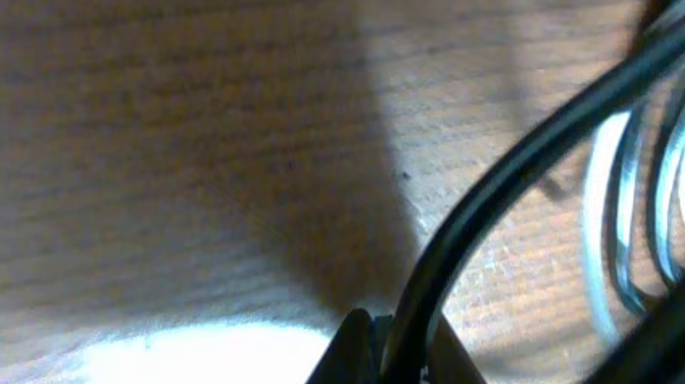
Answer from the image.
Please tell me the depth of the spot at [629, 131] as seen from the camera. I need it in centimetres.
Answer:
9.7 cm
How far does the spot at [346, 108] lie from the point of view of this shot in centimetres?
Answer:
7.9 cm
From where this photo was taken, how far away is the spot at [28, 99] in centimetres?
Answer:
6.7 cm
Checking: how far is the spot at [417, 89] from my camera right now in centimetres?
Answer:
8.0 cm
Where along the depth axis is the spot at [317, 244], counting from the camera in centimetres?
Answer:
9.0 cm
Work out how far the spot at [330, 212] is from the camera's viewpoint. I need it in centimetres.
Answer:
8.8 cm
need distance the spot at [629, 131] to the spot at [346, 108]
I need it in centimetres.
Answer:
5.8 cm
